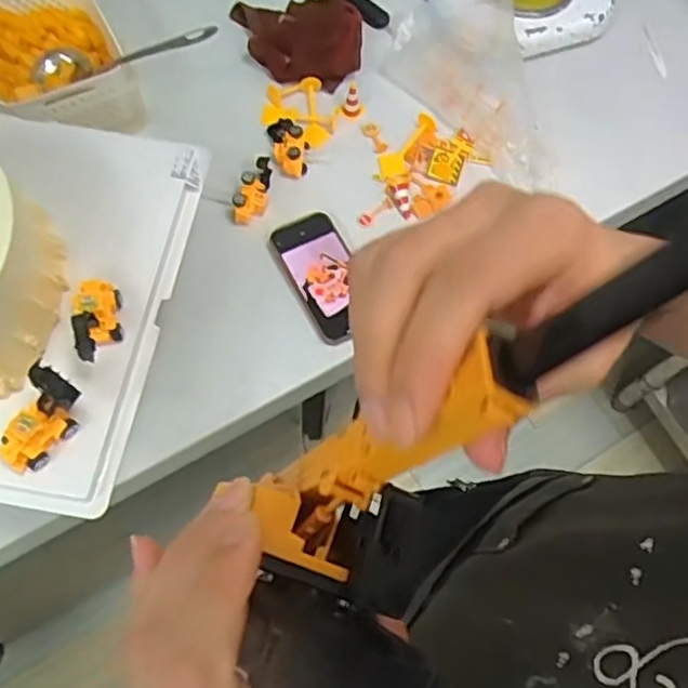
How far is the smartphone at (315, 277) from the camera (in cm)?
74.5
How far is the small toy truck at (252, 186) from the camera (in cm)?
77.2
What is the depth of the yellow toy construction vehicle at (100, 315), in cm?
53.4
